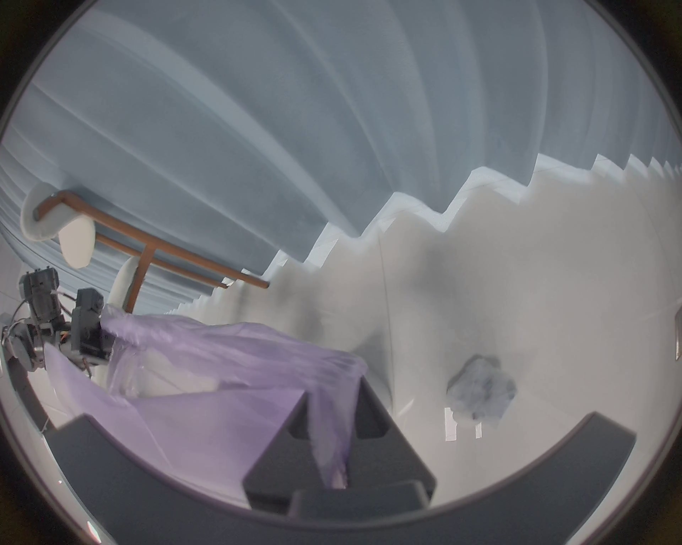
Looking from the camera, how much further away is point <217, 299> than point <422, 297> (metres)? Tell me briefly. That's about 0.467 metres.
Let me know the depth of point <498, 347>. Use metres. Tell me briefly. The depth is 0.236 metres.
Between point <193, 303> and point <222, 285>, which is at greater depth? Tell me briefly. I'd go with point <193, 303>.
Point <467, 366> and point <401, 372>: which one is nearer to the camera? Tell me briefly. point <467, 366>
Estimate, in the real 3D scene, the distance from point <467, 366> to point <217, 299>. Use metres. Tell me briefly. Estimated: 0.999 metres.
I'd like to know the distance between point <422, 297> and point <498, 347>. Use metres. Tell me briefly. 0.169 metres or so.
